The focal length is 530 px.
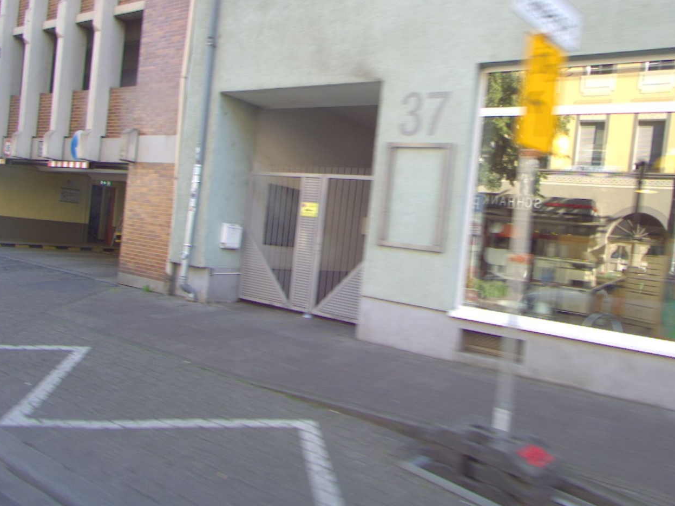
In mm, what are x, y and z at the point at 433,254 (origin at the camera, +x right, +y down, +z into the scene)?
(1126, 11, 6163)

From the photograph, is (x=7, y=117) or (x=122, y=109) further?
(x=7, y=117)

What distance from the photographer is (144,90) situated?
9.88 m

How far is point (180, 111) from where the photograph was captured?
8.95 m

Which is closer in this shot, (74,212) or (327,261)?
(327,261)

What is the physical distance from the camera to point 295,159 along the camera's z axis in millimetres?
10097

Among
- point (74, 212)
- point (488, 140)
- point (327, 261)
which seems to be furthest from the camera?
point (74, 212)

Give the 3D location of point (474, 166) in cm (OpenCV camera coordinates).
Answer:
(159, -97, 609)

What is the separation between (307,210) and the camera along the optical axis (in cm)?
826

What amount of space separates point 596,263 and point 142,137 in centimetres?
776

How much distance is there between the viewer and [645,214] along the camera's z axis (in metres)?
11.7

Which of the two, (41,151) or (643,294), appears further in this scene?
(41,151)

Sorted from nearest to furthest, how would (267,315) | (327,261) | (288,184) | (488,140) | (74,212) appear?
(488,140) < (267,315) < (288,184) < (327,261) < (74,212)

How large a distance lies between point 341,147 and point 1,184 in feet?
38.3

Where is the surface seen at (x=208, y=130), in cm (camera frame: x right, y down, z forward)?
(-199, -183, 854)

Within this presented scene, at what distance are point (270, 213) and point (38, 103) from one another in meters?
6.40

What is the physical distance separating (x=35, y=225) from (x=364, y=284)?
1492 centimetres

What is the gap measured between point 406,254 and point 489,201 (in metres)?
2.22

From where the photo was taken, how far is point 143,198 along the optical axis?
9.74 meters

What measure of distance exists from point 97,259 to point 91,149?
179 inches

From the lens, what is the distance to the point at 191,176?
877 centimetres

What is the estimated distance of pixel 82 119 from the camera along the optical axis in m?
11.3

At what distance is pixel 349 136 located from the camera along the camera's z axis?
37.3ft
